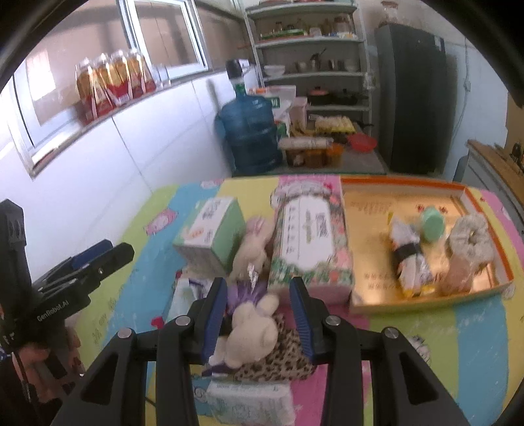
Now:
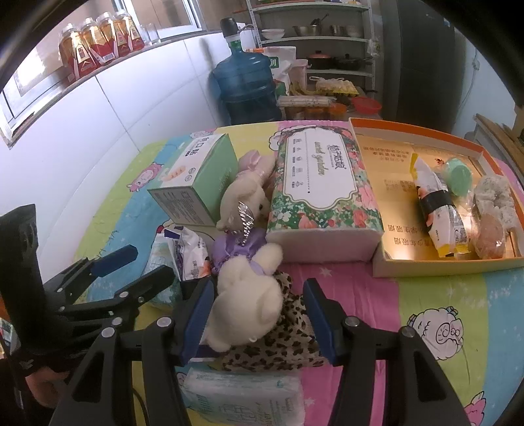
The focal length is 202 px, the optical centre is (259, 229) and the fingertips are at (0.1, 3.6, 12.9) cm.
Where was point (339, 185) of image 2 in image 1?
[321, 251]
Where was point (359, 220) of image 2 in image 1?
[333, 278]
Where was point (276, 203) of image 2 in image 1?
[274, 265]
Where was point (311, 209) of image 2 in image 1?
[299, 270]
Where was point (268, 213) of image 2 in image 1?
[269, 272]
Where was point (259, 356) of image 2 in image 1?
[261, 371]
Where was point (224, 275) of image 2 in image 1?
[237, 316]
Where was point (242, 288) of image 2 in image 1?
[250, 324]
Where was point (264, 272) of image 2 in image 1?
[265, 314]
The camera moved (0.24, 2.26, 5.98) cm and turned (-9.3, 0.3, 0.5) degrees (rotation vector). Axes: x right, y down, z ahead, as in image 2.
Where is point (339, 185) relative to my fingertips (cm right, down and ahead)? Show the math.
In image 1: (321, 251)
Lens distortion: too large to triangulate
Depth ~ 14.1 cm
Right of the camera ~ 6.0 cm
Down from the camera ~ -3.3 cm
Offset = (right, down, depth) - fingertips = (6.0, -3.3, 14.1) - (0.1, 3.6, 12.9) = (5.9, -6.9, 1.2) cm
Would closing now pinch that exact spot? no
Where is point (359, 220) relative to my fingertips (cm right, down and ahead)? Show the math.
In image 1: (333, 278)
Lens distortion: small
Without the rotation = (333, 278) rotated by (9.3, -0.3, -0.5) degrees = (330, 244)
Parallax in x = 330 - 359 = -29 px
Pixels from centre = 330 - 259 = 71 px
Depth = (focal length * move right - pixels from centre * move ahead) / parallax = (202 * 0.24 - 71 * 5.98) / (-29) = (48.48 - 424.58) / (-29) = -376.1 / (-29) = 13.0 cm
Right of the camera ~ 7.1 cm
Down from the camera ~ -0.6 cm
Offset = (right, down, depth) - fingertips = (7.1, -0.6, 13.0) - (0.1, 3.6, 12.9) = (7.0, -4.2, 0.1) cm
Would closing now pinch that exact spot? no
